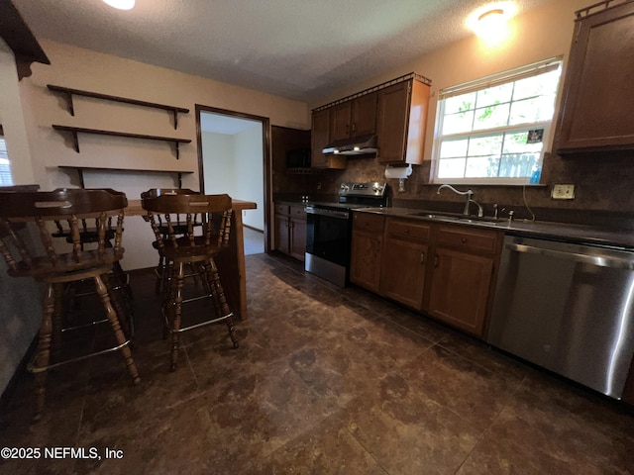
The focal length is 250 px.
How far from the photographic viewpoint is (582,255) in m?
1.37

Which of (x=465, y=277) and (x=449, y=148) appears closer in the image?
(x=465, y=277)

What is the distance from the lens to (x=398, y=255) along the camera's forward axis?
234 centimetres

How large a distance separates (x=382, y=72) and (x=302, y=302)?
114 inches

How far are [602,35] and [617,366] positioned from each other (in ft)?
6.08

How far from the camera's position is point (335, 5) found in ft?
6.40

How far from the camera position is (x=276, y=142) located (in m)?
4.07

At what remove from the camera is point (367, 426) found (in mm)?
1221

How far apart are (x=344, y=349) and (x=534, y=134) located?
2274 millimetres

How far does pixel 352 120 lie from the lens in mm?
3107

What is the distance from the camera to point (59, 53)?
2549 mm

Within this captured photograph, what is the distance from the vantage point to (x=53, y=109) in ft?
8.50

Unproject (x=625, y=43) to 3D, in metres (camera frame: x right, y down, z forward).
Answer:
(1.70, -1.07, 1.39)

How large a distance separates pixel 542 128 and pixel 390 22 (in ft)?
4.94

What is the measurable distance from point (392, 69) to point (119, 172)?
346cm

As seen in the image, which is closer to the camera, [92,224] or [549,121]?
[549,121]

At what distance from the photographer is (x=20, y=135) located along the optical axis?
6.54 feet

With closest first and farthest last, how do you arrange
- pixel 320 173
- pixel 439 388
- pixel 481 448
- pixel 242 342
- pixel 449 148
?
pixel 481 448
pixel 439 388
pixel 242 342
pixel 449 148
pixel 320 173

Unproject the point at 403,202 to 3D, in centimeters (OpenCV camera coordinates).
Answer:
(101, -41, 294)

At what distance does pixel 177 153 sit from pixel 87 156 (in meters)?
0.89

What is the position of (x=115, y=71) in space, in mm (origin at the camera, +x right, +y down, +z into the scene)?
(-2235, -1839, 2807)

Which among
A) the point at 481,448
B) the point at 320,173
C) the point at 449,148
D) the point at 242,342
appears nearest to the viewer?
the point at 481,448

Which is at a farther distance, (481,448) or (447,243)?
(447,243)
